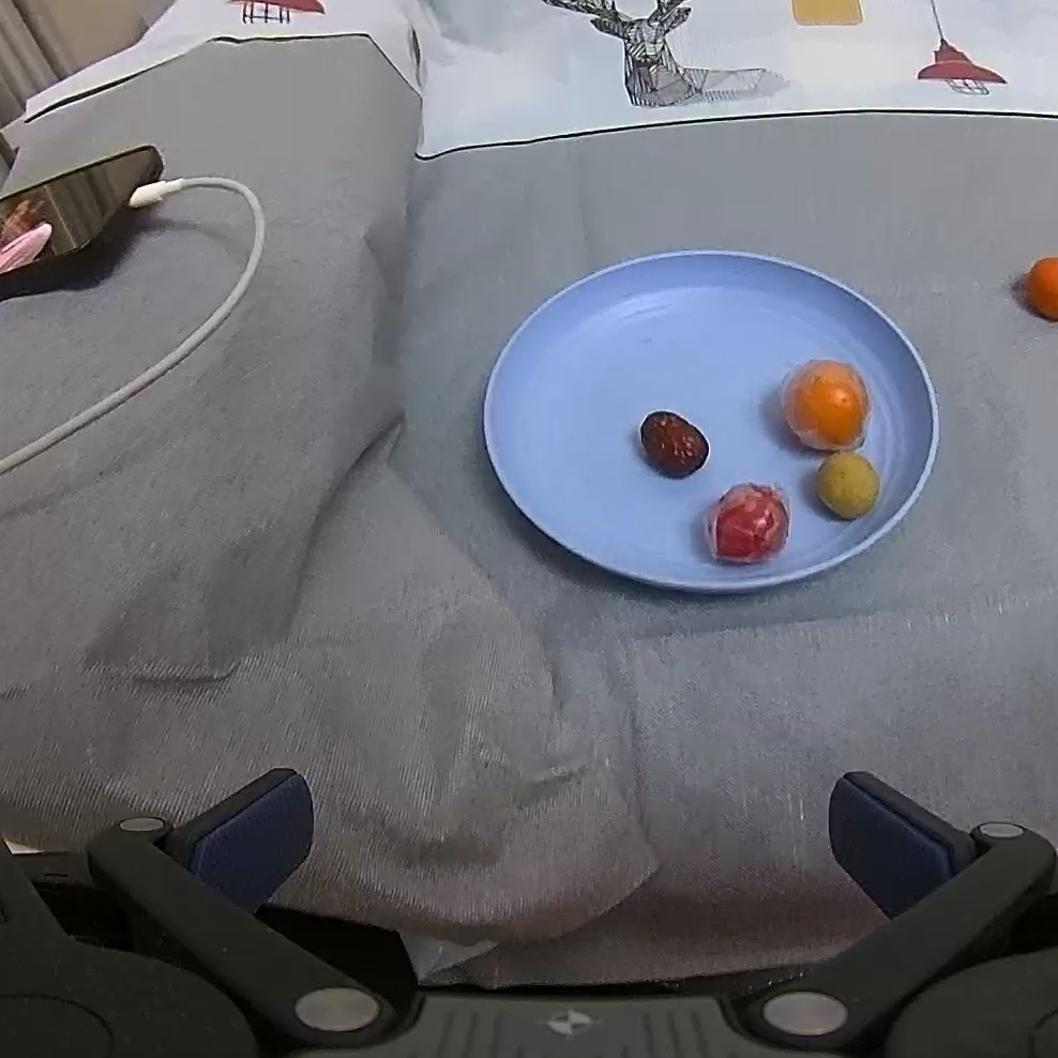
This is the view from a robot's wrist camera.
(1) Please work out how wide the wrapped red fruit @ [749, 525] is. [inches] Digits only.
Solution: 1.2
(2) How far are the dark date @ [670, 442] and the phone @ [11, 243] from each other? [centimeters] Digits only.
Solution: 29.3
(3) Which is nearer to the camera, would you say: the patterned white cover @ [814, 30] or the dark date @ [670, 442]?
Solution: dark date
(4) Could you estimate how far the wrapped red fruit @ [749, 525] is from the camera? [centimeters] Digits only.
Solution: 29.3
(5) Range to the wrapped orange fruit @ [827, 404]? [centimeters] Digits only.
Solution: 31.0
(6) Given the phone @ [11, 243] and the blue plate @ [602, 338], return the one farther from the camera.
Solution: blue plate
